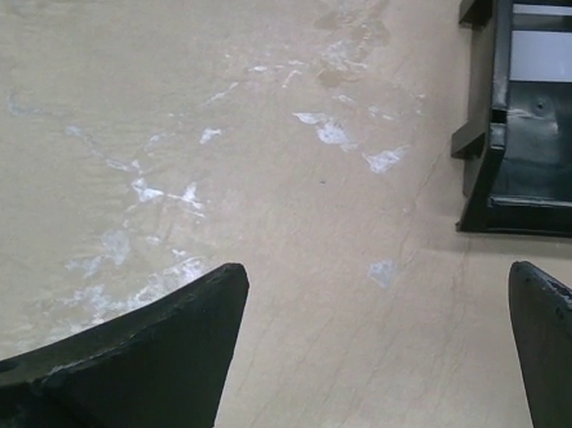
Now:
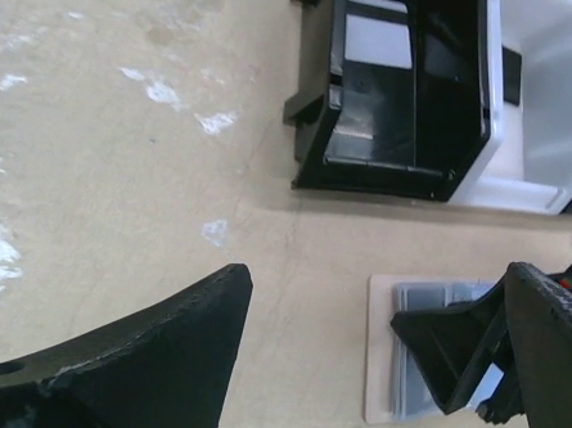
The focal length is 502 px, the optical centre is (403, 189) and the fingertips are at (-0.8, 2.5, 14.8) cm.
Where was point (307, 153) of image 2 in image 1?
[472, 193]
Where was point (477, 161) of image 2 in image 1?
out of view
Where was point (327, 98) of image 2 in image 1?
[488, 137]
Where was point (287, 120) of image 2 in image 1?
[455, 153]
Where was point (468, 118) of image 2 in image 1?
out of view
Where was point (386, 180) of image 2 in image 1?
[564, 221]
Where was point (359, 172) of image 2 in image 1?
[531, 213]
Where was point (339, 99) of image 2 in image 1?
[503, 136]
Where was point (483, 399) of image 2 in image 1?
out of view
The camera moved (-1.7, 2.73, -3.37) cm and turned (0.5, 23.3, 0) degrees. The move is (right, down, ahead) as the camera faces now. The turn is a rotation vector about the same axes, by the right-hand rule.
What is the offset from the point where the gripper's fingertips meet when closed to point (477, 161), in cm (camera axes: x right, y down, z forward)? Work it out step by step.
Same point in image 1: out of view, so can't triangulate
Estimated depth ≈ 34.9 cm
Right of the camera = (x - centre x) * depth / focal length = (477 - 403) * 34.9 / 502 = 5.1 cm
Down from the camera = (y - centre y) * depth / focal length = (161 - 189) * 34.9 / 502 = -1.9 cm
From the fingertips = (right, down, depth) - fingertips = (5.1, -1.9, 34.9) - (-0.8, 2.5, 14.8) = (5.9, -4.4, 20.1) cm
Would closing now pinch that exact spot? no
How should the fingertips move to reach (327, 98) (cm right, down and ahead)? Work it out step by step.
Same point in image 1: (488, 137)
Lens distortion: small
Corrected for the turn = (488, 137) rotated by (-0.5, -23.3, 0) degrees = (281, 141)
Parallax in x = 281 - 327 = -46 px
Pixels from centre = 281 - 403 = -122 px
Depth = (focal length * move right - pixels from centre * move ahead) / parallax = (502 * (-1.7) - (-122) * (-3.37)) / (-46) = (-853.4 - 411.14) / (-46) = -1264.54 / (-46) = 27.5 cm
Right of the camera = (x - centre x) * depth / focal length = (327 - 403) * 27.5 / 502 = -4.2 cm
Down from the camera = (y - centre y) * depth / focal length = (98 - 189) * 27.5 / 502 = -5.0 cm
From the fingertips = (right, down, depth) - fingertips = (-4.2, -5.0, 27.5) - (-0.8, 2.5, 14.8) = (-3.4, -7.5, 12.7) cm
Would closing now pinch that exact spot? no
